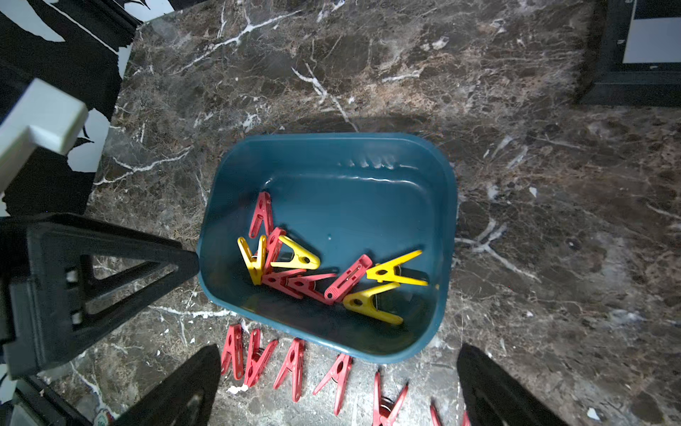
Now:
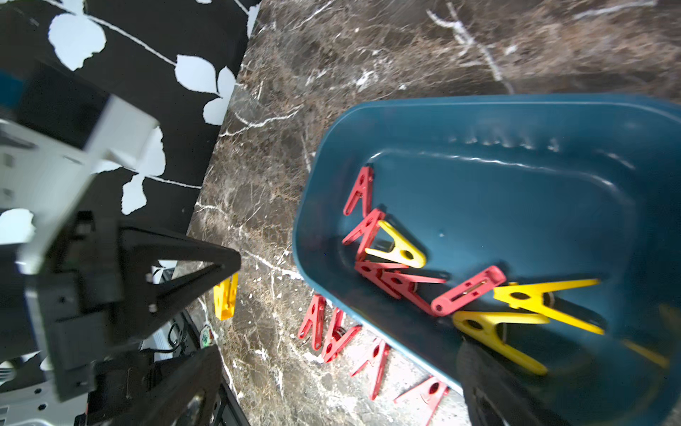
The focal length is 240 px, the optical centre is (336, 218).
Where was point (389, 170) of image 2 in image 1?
[283, 192]
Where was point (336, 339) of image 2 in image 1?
[256, 360]
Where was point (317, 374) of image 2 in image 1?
[243, 403]
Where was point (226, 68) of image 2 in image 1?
[95, 110]
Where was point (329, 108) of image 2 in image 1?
[220, 148]
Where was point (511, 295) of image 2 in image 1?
[377, 273]
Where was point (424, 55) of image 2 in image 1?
[295, 102]
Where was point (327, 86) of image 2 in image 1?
[216, 127]
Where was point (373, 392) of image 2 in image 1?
[295, 394]
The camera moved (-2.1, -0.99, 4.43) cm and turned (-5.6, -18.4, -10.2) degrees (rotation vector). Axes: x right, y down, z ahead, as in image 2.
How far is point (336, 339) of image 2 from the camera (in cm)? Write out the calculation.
In image 1: (256, 360)
Lens distortion: small, but non-square pixels can throw off triangulation
Depth by eye: about 25.7 cm
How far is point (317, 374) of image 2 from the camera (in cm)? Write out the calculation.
In image 1: (243, 403)
Lens distortion: small, but non-square pixels can throw off triangulation
Depth by eye: about 27.6 cm
